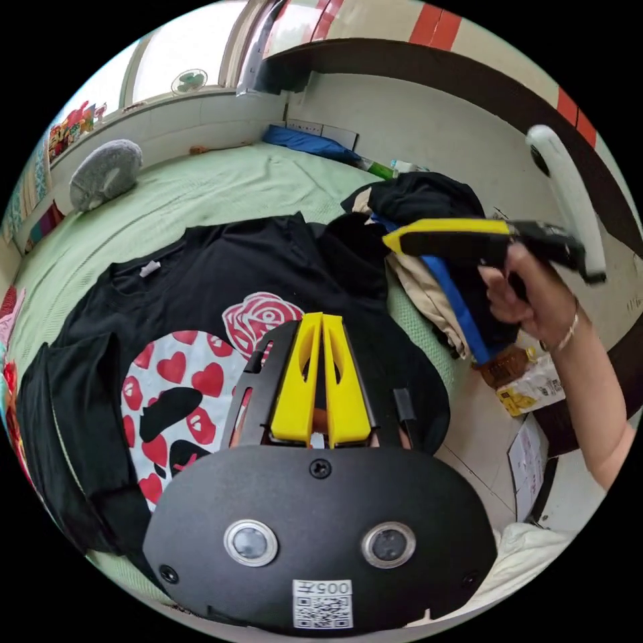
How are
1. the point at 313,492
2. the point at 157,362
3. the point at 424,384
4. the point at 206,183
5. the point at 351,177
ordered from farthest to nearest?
the point at 351,177, the point at 206,183, the point at 424,384, the point at 157,362, the point at 313,492

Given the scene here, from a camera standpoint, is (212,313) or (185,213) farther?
(185,213)

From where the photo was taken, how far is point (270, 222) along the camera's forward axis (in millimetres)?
317

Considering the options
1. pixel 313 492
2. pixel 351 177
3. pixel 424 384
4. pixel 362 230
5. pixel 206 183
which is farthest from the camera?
pixel 351 177

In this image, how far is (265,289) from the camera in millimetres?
263

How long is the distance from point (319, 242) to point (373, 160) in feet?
3.488

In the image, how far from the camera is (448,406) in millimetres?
234

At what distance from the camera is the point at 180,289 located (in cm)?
23.7

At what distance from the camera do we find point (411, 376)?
239 mm

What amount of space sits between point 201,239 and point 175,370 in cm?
24.8

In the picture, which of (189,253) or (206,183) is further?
(206,183)

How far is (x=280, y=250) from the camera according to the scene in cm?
29.4

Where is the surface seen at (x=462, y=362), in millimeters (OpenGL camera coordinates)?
(269, -70, -304)

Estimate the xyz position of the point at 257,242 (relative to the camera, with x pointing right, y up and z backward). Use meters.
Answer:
(-0.117, 0.147, -0.298)

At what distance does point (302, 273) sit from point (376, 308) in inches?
4.85

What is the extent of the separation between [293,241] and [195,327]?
0.208 metres

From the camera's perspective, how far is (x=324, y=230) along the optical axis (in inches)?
10.24

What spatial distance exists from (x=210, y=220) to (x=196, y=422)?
390 mm

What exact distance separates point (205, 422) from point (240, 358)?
88 mm

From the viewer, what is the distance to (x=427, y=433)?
0.212m

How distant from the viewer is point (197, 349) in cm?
20.6

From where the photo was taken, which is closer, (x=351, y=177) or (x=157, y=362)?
(x=157, y=362)

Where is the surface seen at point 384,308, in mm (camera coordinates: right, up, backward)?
(91, 28, -274)
